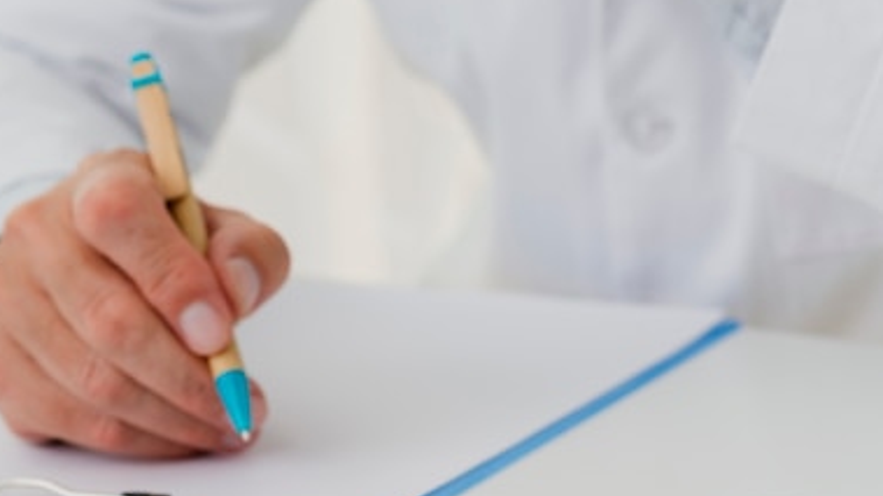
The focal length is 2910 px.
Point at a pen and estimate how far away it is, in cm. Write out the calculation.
Position in the image: (185, 215)
Edge pixels: (143, 52), (245, 438)
Size in the image = √((245 - 143)² + (438 - 52)²) = 399 px
Physical size ≈ 13.0 cm
Depth = focal length · physical size / size in the image = 2910 · 13.0 / 399 = 94.8 cm
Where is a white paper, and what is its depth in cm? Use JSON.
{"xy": [327, 408], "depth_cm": 96.4}
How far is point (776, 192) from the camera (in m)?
1.213
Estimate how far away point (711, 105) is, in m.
1.213
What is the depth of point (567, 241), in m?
1.284
